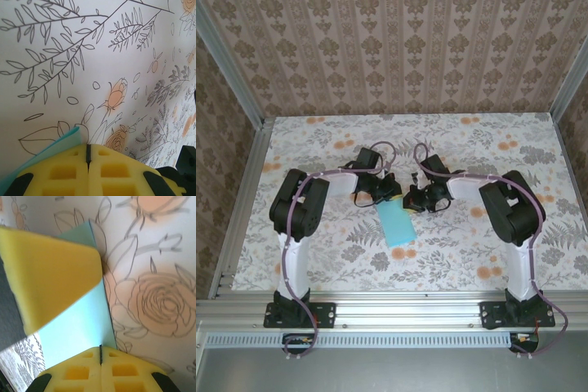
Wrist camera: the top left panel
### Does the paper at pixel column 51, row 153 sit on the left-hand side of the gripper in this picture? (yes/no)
yes

